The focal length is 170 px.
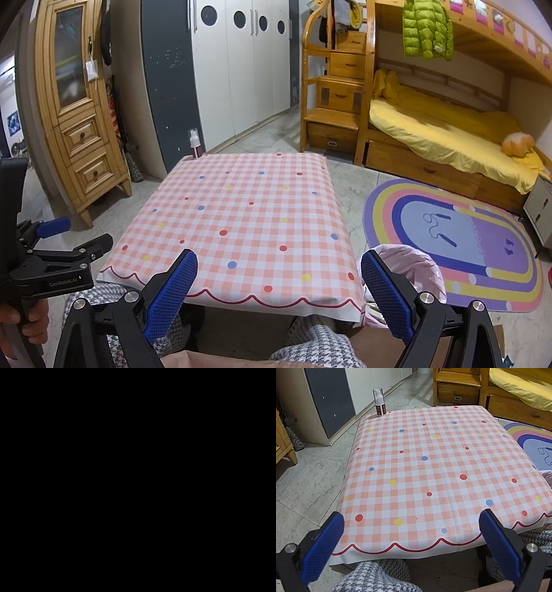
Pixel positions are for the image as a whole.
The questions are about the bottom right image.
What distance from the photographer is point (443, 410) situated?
0.537 meters

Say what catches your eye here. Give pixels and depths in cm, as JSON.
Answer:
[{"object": "small spray bottle", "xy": [380, 402], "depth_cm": 50.1}, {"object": "pink checked cloth", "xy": [439, 460], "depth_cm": 36.8}]

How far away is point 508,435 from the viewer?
42.8 cm

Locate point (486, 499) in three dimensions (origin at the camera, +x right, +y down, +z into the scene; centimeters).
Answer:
(13.3, 3.8, 29.0)

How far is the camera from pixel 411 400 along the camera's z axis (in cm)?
163.6

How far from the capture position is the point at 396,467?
0.363 meters

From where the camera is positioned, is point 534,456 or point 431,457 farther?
point 534,456

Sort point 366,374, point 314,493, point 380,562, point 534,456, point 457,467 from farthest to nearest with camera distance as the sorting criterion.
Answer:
point 366,374 > point 534,456 > point 314,493 > point 457,467 > point 380,562

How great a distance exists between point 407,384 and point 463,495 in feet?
7.280

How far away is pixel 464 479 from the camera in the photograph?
327 mm

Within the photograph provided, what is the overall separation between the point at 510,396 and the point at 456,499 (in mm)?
1338

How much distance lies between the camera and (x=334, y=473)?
0.971m

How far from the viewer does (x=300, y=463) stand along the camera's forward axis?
105.9 centimetres

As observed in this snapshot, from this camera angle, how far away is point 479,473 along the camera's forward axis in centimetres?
33.6

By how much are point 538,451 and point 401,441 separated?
111.7 centimetres

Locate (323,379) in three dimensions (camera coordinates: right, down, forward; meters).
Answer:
(-0.615, -0.675, 0.868)

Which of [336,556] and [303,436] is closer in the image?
[336,556]

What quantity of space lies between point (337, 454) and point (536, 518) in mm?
1173
